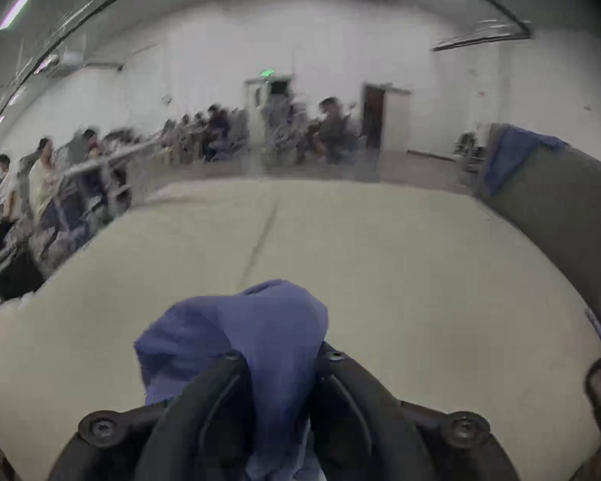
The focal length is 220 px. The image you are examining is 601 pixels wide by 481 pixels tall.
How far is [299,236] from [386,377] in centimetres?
45.4

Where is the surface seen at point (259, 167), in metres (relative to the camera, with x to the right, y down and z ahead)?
(-0.705, -1.299, 3.714)

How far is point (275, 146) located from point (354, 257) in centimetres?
339.9

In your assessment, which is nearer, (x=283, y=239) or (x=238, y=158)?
(x=283, y=239)

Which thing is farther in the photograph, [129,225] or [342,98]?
[342,98]

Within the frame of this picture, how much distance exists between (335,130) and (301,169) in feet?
3.659

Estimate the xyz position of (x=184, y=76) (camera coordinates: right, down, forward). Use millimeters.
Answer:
(-3581, -5353, 5125)

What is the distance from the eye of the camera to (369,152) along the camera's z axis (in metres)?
5.843

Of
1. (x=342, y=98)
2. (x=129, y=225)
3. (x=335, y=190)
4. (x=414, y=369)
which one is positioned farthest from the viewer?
(x=342, y=98)

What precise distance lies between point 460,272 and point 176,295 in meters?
0.739

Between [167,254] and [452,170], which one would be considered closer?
[167,254]

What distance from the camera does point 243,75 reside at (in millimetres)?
5302

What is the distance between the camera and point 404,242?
646mm

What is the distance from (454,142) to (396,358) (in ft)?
28.693

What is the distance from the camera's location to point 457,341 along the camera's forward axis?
1.106ft

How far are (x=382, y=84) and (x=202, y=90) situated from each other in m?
5.616

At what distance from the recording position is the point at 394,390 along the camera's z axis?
0.900 feet

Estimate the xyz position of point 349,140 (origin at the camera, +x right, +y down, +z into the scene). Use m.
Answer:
(1.362, -2.726, 5.533)

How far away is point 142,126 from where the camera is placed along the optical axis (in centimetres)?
584.2

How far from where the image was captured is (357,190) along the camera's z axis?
106.0 cm

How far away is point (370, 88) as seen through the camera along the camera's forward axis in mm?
5509

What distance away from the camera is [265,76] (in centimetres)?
536.0

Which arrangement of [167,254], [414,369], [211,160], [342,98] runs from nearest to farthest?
[414,369] → [167,254] → [211,160] → [342,98]
